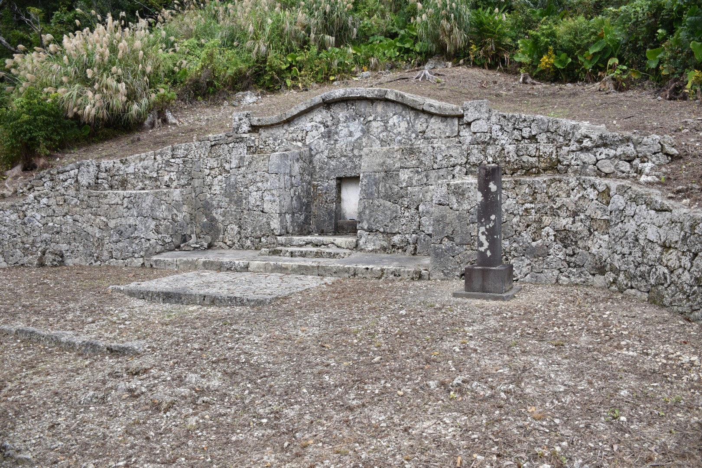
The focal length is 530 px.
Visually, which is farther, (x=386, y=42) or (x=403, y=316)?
(x=386, y=42)

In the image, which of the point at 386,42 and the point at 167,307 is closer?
the point at 167,307

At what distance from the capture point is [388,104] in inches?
370

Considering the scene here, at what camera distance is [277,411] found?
3875 millimetres

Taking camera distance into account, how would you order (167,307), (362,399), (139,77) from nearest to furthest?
(362,399) → (167,307) → (139,77)

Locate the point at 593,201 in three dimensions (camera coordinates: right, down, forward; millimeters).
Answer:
(2841, -383, 6238)

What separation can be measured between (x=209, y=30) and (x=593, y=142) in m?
11.9

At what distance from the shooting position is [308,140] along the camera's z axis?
10.1m

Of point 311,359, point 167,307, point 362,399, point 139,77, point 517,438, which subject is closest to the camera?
point 517,438

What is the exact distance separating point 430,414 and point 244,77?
1181 cm

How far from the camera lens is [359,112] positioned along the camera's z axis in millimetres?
9633

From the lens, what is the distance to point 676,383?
3740 mm

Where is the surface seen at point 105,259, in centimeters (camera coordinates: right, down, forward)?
(-435, 46, 946)

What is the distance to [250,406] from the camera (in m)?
3.98

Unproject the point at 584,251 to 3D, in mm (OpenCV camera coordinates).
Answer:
(2753, 212, 6281)

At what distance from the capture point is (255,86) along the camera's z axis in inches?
539

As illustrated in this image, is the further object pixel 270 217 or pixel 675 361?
pixel 270 217

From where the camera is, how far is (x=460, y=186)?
691 cm

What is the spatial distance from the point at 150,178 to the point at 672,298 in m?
9.03

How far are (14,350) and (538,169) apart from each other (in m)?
6.82

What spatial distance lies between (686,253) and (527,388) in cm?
224

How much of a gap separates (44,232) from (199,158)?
3.08 meters

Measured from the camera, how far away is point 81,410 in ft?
13.4
